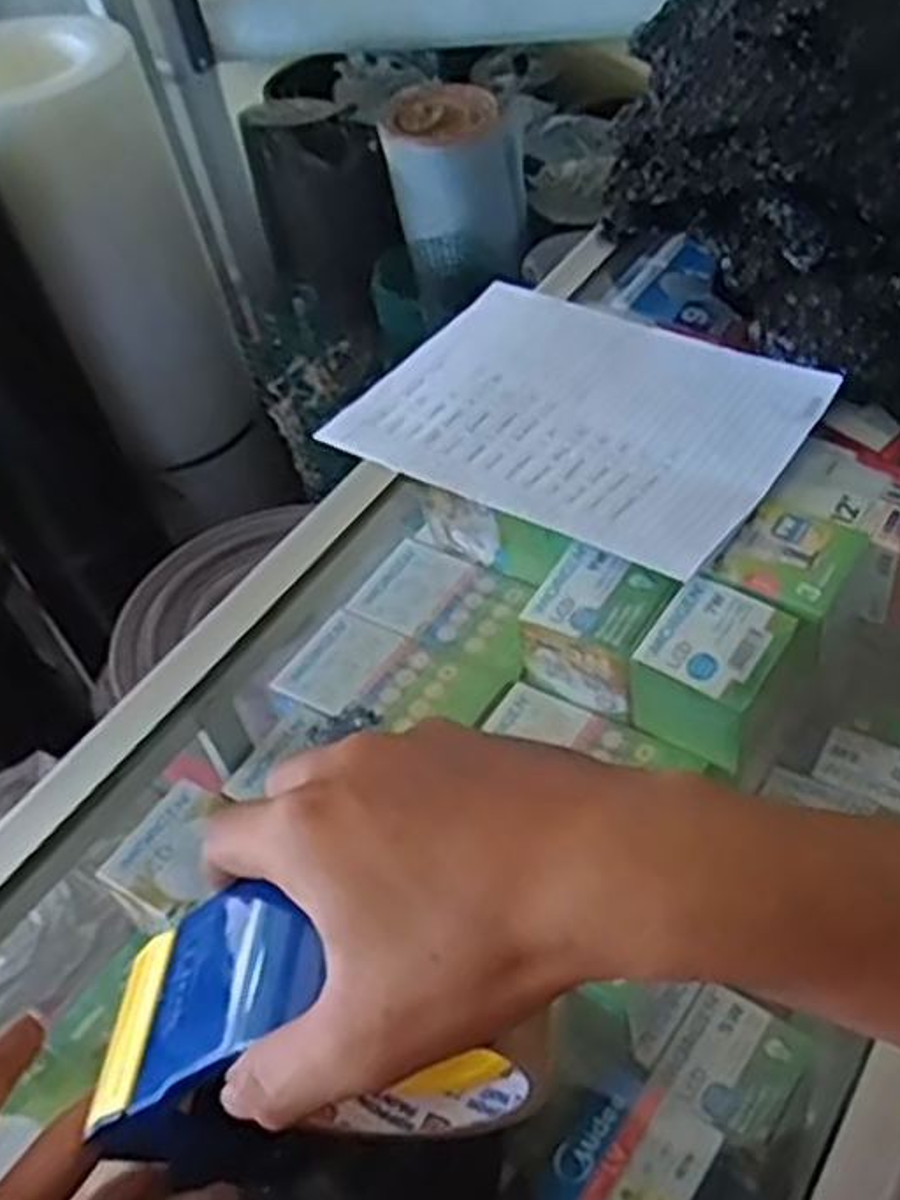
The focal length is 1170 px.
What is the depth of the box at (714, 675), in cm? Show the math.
Opposite edges: (750, 595), (671, 746)
Actual size ≈ 8.5 cm
Size in pixels = √((750 − 671)² + (746 − 595)²) = 170 px
Depth = focal length × actual size ÷ size in pixels = 1170 × 8.5 ÷ 170 = 58.5 cm
